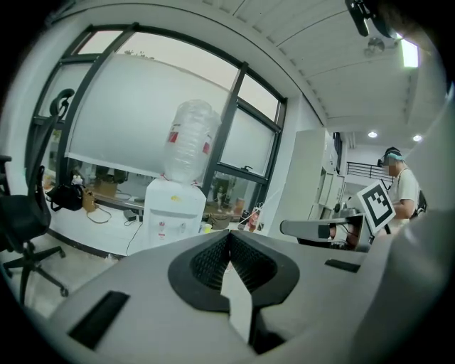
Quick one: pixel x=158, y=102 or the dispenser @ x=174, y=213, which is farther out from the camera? pixel x=158, y=102
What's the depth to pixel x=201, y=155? 57.6 centimetres
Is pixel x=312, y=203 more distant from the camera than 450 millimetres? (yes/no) yes
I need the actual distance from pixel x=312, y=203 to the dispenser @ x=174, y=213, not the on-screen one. 129.7 centimetres
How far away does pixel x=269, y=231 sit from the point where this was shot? 136.1 centimetres
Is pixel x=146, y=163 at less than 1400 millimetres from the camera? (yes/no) yes
